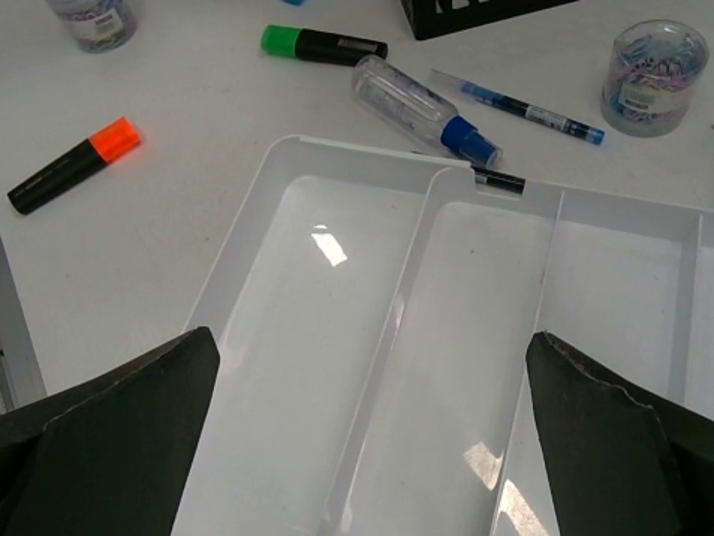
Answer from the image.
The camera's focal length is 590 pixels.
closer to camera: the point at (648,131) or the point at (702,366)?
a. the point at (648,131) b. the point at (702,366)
b
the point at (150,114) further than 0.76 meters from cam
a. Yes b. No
b
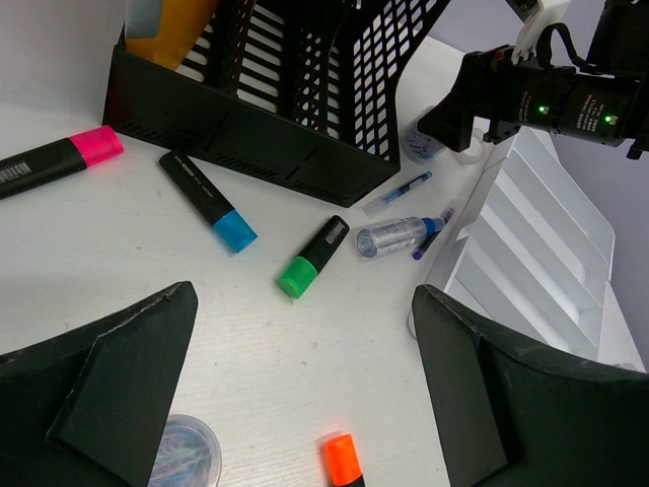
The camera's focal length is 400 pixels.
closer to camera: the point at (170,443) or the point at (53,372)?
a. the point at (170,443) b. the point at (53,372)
b
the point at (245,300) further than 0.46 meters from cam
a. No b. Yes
a
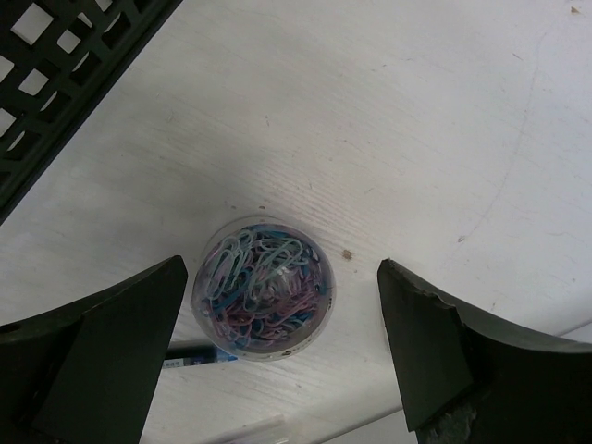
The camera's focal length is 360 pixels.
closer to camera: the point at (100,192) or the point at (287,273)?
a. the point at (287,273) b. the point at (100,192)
a
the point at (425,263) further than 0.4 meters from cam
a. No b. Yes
a
